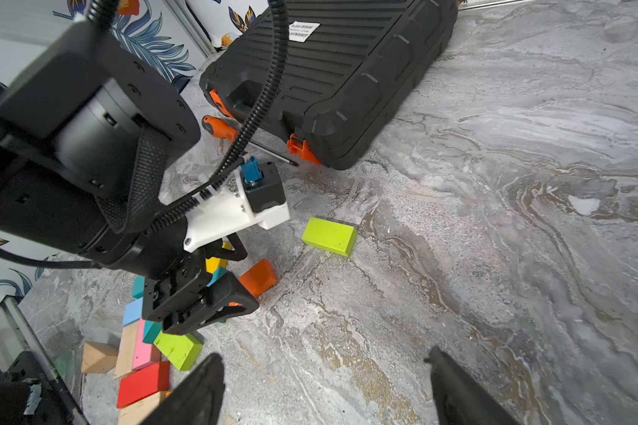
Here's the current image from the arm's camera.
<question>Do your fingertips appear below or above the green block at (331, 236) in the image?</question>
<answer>Below.</answer>
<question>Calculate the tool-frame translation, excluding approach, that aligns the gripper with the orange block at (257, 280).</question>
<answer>Left: 3.4 inches / down: 4.1 inches.</answer>
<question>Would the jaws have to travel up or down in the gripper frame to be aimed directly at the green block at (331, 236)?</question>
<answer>Down.</answer>
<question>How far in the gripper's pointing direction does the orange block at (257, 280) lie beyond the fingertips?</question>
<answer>7.0 inches.</answer>
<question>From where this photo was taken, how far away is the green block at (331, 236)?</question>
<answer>11.5 inches.</answer>
